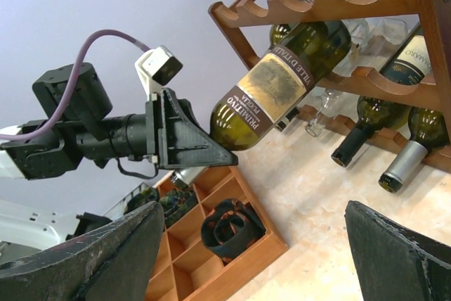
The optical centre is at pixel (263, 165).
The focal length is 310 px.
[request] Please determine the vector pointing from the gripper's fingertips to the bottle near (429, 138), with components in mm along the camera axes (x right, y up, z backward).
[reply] 218, 55, -240
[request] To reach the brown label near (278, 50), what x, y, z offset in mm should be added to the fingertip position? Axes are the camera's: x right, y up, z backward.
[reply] 23, 160, -221
